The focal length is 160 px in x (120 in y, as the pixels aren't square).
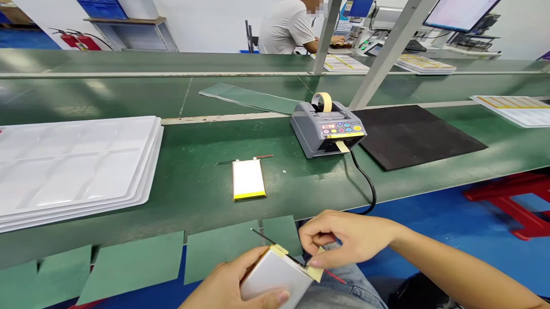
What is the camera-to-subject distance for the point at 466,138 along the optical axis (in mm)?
525

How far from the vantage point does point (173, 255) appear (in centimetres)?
29.4

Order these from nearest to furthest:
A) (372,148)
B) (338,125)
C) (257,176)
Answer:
(338,125), (257,176), (372,148)

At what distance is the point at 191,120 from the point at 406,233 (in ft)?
2.011

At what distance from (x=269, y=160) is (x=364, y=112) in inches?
18.57

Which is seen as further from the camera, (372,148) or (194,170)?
(372,148)

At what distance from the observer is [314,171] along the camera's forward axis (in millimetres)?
407

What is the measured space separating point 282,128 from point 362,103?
0.330m

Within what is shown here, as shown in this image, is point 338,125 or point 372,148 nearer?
point 338,125

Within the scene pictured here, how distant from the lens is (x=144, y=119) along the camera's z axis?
0.448m

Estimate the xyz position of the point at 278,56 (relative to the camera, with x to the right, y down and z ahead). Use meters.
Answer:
(0.033, -1.081, 1.287)

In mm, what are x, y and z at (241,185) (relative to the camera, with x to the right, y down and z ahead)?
(-69, 87, 356)

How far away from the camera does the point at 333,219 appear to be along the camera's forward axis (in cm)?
20.9

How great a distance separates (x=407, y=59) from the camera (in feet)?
3.373

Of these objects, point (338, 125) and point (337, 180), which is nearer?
point (338, 125)

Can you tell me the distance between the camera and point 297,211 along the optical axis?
1.108ft

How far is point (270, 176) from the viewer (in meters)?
0.392

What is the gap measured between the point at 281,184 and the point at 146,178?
0.940 feet

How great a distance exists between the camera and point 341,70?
90.0 centimetres

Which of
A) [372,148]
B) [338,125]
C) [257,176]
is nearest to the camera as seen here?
[338,125]

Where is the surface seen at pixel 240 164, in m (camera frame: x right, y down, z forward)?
(-0.081, 0.030, 0.394)

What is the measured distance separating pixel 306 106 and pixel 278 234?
361mm

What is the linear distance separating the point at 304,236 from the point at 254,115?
1.565 ft
